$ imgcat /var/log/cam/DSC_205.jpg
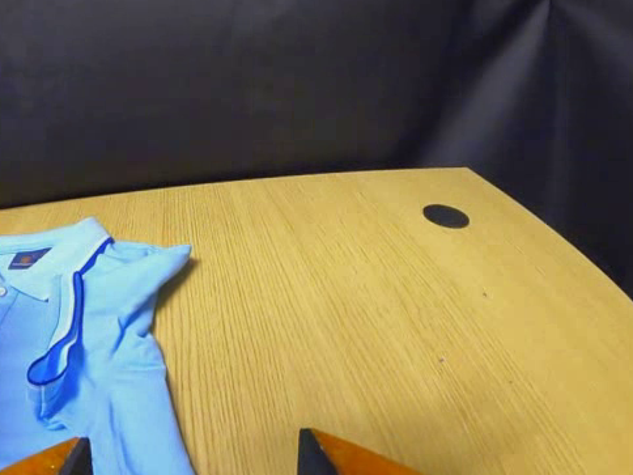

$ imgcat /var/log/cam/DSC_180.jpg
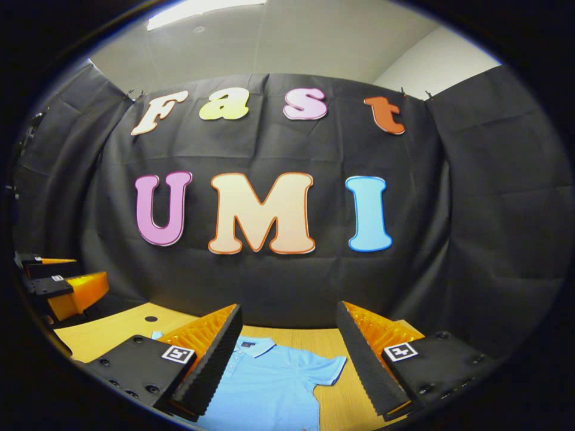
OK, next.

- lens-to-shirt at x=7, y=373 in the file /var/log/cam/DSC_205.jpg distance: 0.210m
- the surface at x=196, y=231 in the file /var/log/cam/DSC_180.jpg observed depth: 0.607m
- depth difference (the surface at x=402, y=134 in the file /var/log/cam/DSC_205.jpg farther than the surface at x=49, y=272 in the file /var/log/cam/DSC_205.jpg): 0.280m
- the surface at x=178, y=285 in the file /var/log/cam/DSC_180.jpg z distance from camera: 0.586m
